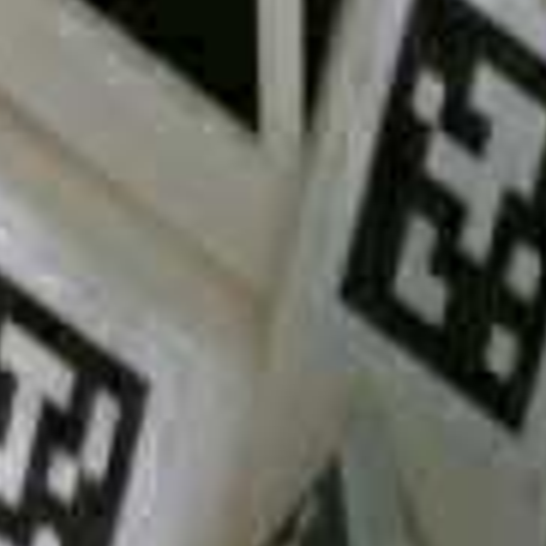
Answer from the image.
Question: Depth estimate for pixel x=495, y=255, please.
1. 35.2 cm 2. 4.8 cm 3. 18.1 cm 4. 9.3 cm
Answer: 4. 9.3 cm

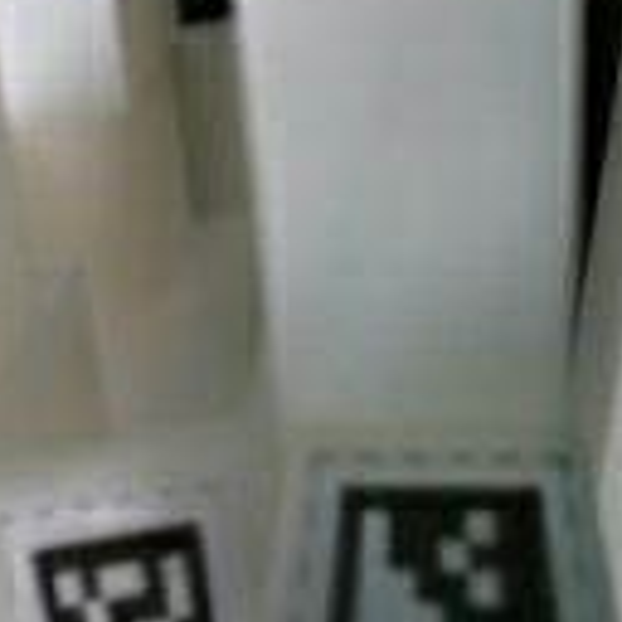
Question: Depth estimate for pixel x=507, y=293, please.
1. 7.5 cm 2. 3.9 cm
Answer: 1. 7.5 cm

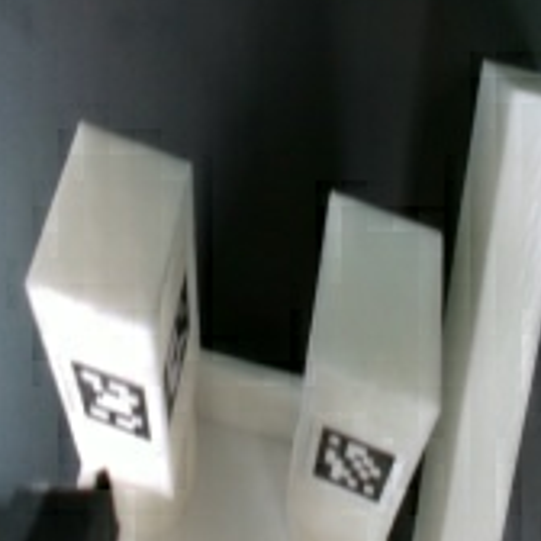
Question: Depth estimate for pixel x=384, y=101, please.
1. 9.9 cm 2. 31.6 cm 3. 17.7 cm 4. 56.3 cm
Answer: 3. 17.7 cm

